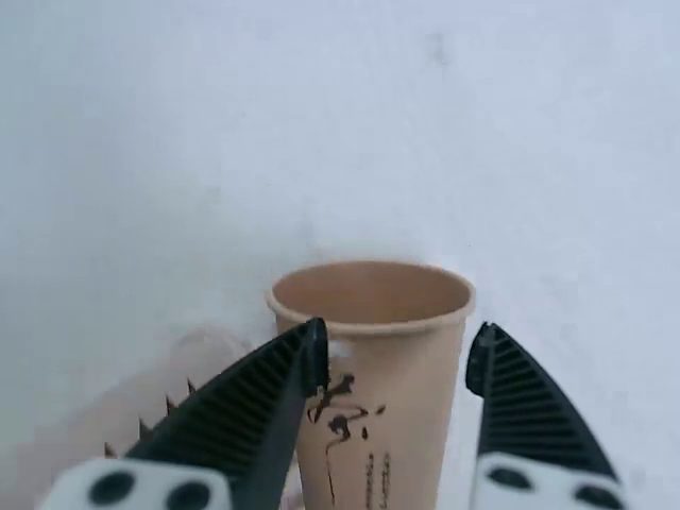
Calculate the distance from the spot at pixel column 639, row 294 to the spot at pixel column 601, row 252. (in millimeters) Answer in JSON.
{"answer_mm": 23}

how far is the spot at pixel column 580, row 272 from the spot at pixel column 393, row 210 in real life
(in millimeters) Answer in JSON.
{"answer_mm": 80}

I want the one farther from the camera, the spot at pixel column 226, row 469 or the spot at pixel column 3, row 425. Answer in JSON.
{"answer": "spot at pixel column 3, row 425"}

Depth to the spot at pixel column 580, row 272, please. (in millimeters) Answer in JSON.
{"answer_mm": 195}

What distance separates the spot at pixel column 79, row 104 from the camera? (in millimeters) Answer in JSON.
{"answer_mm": 208}

